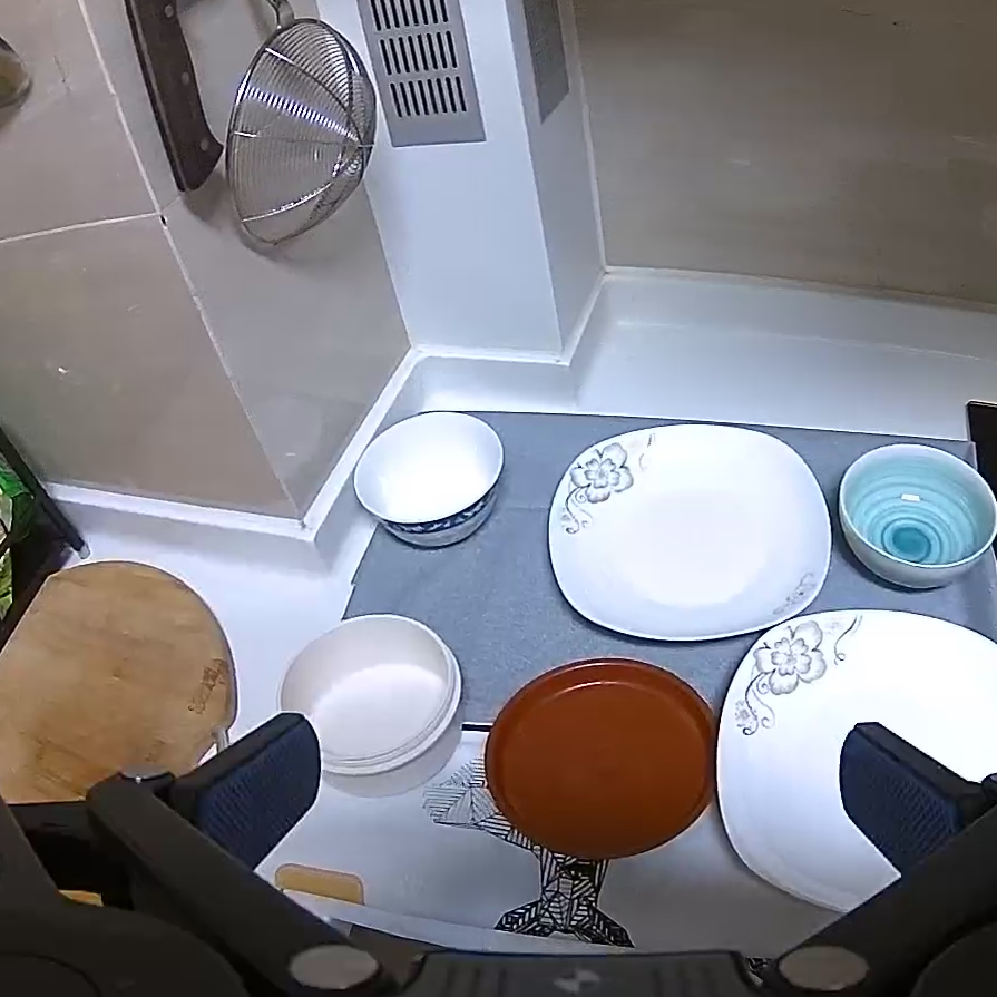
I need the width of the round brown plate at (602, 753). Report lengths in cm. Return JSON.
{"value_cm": 14.6}
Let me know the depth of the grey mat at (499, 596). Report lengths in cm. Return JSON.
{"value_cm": 62.6}
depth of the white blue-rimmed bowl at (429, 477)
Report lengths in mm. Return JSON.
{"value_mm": 655}
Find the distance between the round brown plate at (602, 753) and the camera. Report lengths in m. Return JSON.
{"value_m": 0.523}
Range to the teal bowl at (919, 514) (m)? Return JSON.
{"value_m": 0.624}
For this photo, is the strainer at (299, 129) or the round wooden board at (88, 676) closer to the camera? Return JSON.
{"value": "strainer"}
